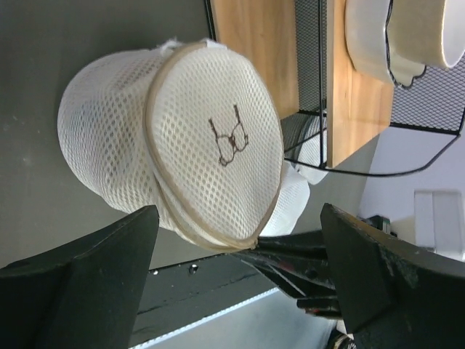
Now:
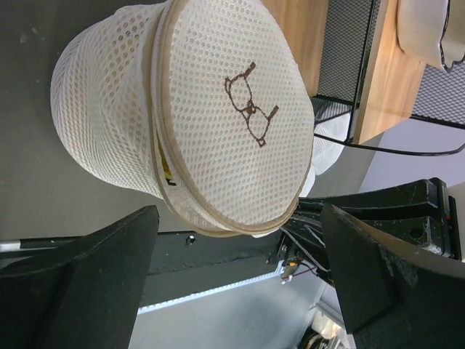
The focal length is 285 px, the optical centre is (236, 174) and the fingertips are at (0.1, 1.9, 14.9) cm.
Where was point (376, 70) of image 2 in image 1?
[336, 99]
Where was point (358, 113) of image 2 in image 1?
[327, 137]
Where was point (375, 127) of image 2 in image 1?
[348, 146]
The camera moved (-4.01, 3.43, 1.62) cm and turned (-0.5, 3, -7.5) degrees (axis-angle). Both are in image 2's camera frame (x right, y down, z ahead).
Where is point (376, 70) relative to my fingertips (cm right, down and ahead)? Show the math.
Match in image 1: (336, 99)
Lens distortion: small
Corrected for the turn = (336, 99) rotated by (0.5, -3, 7.5) degrees = (329, 110)
Shift in x = 329 - 376 = -47 px
Pixels from centre = 329 - 236 = 93 px
Depth = (focal length × move right - pixels from centre × move ahead) / shift = (285 × (-4.01) - 93 × 1.62) / (-47) = (-1142.85 - 150.66) / (-47) = -1293.51 / (-47) = 27.5 cm
Right of the camera ≈ 13.8 cm
Down from the camera ≈ -10.1 cm
From the fingertips = (right, down, depth) - fingertips = (13.8, -10.1, 27.5) - (0.1, 1.9, 14.9) = (13.7, -12.0, 12.6) cm
Between the fingers? no
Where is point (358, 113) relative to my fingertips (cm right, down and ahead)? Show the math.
Match in image 1: (327, 137)
Lens distortion: small
Corrected for the turn = (327, 137) rotated by (0.5, -3, 7.5) degrees = (315, 146)
Shift in x = 315 - 358 = -43 px
Pixels from centre = 315 - 236 = 79 px
Depth = (focal length × move right - pixels from centre × move ahead) / shift = (285 × (-4.01) - 79 × 1.62) / (-43) = (-1142.85 - 127.98) / (-43) = -1270.83 / (-43) = 29.6 cm
Right of the camera ≈ 12.8 cm
Down from the camera ≈ -6.4 cm
From the fingertips = (right, down, depth) - fingertips = (12.8, -6.4, 29.6) - (0.1, 1.9, 14.9) = (12.7, -8.3, 14.7) cm
Between the fingers? no
